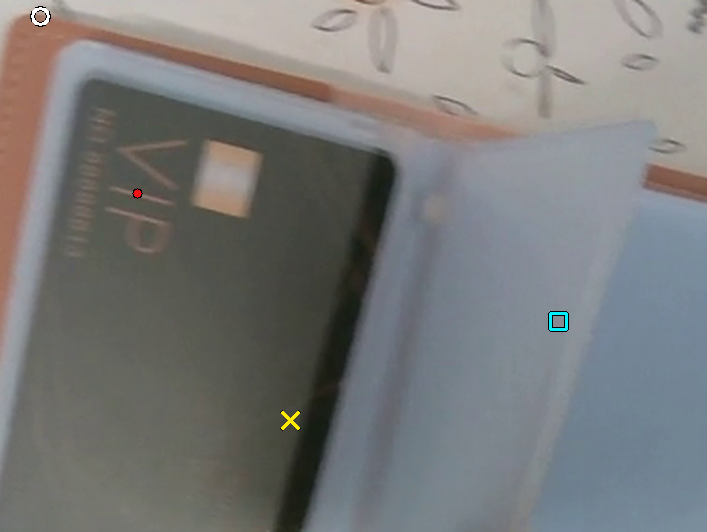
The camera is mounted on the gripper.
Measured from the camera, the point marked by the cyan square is 8 cm away.
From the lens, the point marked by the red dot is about 12 cm away.
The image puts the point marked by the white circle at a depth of 14 cm.
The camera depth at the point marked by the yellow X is 13 cm.
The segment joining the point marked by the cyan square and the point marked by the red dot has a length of 7 cm.
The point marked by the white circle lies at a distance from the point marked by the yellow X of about 8 cm.
